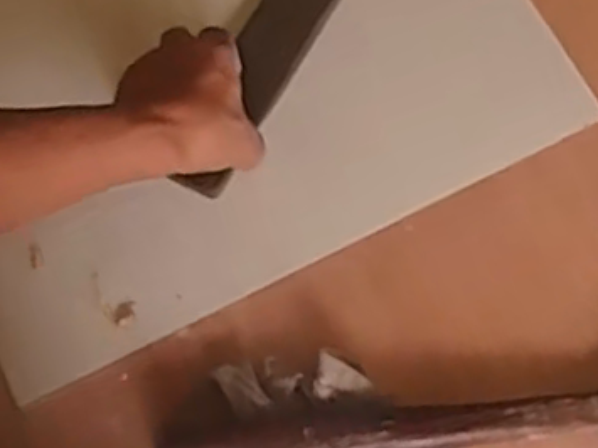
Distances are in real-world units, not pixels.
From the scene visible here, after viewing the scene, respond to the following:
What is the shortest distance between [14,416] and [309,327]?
0.661 feet

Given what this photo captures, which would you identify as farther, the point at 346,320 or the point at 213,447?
the point at 346,320

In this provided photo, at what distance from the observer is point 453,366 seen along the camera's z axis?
2.200 feet

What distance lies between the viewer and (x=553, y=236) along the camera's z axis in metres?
0.710

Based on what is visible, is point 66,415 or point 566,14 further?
point 566,14

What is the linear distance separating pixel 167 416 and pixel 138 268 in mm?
105

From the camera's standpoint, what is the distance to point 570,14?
0.763m

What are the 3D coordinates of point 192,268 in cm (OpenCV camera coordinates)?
(-7.2, 3.0, 67.8)

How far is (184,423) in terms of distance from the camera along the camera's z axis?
24.35 inches

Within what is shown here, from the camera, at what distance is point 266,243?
691mm

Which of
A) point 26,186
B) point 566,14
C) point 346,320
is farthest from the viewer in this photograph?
point 566,14

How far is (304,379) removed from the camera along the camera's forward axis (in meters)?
0.636

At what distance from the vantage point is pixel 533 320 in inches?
27.03

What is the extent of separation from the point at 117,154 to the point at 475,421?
0.279m

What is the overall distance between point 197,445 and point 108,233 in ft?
0.528

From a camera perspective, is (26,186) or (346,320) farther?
(346,320)

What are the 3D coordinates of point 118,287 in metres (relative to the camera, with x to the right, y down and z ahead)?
(-0.121, 0.042, 0.666)

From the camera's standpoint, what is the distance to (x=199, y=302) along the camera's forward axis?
671mm

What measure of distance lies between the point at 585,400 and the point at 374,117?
0.805 feet

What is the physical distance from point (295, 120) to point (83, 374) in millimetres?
243

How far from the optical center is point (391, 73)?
744mm

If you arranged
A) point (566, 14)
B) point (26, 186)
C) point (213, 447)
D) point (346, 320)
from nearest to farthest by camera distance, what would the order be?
1. point (26, 186)
2. point (213, 447)
3. point (346, 320)
4. point (566, 14)

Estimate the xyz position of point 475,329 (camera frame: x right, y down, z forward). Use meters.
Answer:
(0.119, 0.071, 0.681)
